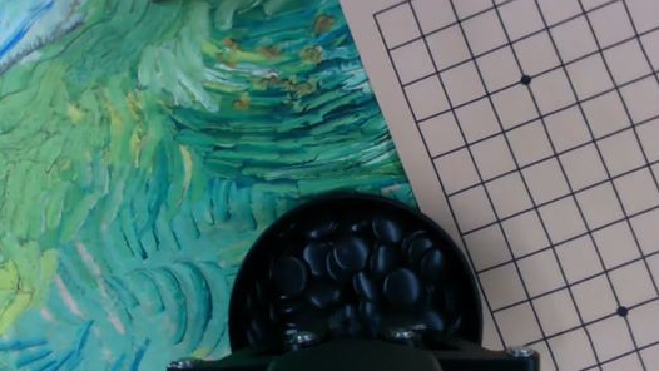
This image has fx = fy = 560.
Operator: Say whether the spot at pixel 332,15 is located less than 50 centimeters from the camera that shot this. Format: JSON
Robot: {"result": true}
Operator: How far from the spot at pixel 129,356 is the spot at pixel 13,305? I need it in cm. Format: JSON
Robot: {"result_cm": 8.2}
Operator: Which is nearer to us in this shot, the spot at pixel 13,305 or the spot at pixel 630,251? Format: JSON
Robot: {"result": "spot at pixel 630,251"}
